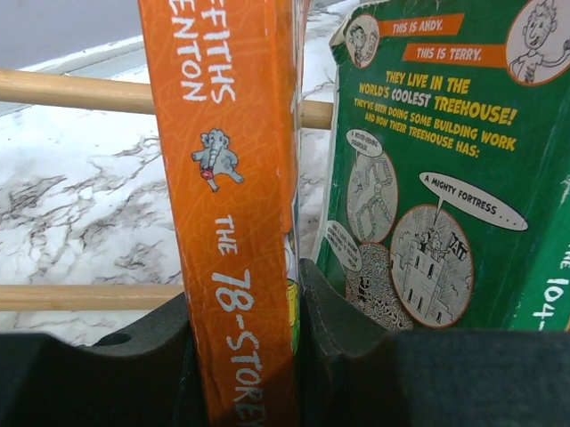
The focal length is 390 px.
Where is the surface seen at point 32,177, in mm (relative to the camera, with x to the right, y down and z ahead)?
(-190, -27, 287)

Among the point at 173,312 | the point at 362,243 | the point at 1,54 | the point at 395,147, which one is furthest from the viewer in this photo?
the point at 1,54

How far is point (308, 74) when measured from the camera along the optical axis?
1.271 ft

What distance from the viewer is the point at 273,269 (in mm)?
78

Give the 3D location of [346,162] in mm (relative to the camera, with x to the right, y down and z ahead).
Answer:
(31, -26, 195)

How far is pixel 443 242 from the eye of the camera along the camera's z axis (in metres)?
0.134

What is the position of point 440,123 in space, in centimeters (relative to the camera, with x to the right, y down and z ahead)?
(5.4, -3.1, 13.4)

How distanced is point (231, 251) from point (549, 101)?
8.8 cm

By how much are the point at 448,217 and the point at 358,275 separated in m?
0.065

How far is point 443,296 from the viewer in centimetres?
13.4

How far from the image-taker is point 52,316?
0.254m

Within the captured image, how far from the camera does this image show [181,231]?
7.6 centimetres

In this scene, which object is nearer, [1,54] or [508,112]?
[508,112]

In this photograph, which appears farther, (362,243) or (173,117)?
(362,243)

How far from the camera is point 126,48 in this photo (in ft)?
1.161

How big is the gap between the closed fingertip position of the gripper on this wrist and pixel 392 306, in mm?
58

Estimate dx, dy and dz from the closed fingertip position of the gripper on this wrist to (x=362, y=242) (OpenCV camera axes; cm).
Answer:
(4.5, -0.7, 3.3)

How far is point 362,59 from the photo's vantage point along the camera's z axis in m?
0.177

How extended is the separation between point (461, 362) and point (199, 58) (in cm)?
5.9

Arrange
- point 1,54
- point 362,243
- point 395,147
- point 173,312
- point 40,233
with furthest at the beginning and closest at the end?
point 1,54 > point 40,233 > point 362,243 > point 395,147 > point 173,312

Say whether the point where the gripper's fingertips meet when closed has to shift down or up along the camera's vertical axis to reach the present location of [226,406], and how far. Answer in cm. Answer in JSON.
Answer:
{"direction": "down", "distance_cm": 2.4}

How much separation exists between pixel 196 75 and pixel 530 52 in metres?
0.090

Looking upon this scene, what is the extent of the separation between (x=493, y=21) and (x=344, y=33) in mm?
86

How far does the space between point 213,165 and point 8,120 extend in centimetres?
31.3

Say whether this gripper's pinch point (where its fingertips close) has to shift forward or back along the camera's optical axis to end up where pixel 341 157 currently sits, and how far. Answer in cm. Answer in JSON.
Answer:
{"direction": "forward", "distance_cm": 5.1}

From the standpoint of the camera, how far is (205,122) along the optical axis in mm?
69

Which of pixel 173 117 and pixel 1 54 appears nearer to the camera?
pixel 173 117
